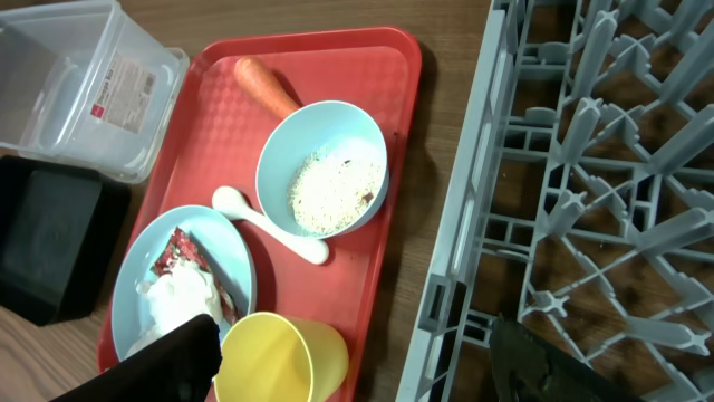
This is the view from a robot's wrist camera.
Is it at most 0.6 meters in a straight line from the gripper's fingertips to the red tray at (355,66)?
yes

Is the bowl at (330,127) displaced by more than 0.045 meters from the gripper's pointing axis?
no

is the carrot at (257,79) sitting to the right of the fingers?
no

